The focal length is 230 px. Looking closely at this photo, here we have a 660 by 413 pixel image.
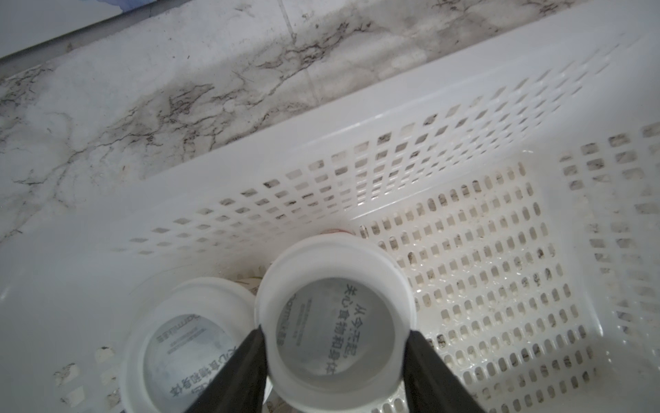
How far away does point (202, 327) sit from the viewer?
10.5cm

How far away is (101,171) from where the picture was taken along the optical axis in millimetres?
191

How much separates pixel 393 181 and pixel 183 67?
195mm

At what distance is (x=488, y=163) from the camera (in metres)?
0.179

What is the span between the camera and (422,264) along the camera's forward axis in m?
0.182

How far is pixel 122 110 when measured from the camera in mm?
193

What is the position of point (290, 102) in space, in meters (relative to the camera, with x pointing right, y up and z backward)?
(-0.036, 0.084, -0.192)

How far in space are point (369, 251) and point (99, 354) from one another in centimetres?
13.3

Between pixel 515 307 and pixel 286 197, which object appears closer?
pixel 286 197

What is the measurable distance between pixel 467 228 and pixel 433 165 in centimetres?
6.7

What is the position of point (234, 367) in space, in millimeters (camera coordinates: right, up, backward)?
(-30, -45, -71)

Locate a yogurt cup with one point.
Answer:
(334, 317)

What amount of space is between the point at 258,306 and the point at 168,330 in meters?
0.051

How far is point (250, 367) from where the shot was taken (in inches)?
2.94

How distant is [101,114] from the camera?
0.193 meters

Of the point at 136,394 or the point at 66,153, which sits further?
the point at 66,153

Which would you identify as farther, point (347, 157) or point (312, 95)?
point (312, 95)

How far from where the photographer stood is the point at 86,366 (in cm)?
10.3
